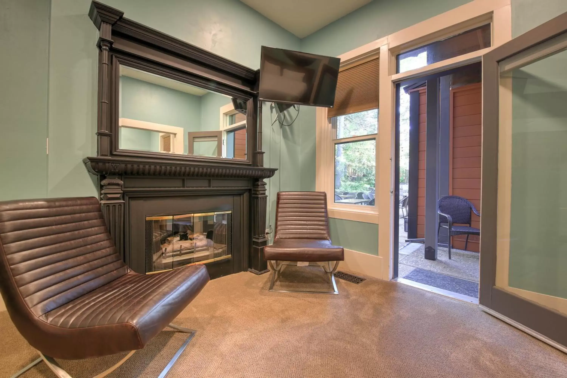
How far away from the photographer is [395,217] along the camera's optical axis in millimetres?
2596

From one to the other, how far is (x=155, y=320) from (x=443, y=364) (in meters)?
1.54

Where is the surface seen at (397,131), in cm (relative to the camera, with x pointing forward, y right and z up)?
(256, 124, 63)

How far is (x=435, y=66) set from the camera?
222 cm

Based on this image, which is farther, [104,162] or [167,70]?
[167,70]

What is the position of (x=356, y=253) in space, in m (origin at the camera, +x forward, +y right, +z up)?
(2.75, 0.86, -0.75)

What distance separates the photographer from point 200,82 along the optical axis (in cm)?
234

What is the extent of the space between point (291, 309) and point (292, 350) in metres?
0.48

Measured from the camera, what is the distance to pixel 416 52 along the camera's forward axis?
2473 millimetres

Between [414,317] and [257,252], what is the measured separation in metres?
1.57

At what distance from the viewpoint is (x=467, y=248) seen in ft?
12.5

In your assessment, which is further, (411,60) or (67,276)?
(411,60)

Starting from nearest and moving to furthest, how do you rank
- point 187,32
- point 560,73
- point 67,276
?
point 67,276
point 560,73
point 187,32

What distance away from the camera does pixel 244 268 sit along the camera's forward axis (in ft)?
8.73

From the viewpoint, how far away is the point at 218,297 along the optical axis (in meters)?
2.05

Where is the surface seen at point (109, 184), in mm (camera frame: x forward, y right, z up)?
(1758, -1305, 31)

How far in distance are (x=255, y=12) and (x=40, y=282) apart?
3.23 m

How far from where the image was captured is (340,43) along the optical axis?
2.93 m

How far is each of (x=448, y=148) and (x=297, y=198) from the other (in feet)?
10.0

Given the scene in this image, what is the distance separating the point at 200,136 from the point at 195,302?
153cm

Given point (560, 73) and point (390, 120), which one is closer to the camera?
point (560, 73)

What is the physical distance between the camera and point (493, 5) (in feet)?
6.35

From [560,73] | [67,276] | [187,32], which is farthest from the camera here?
[187,32]
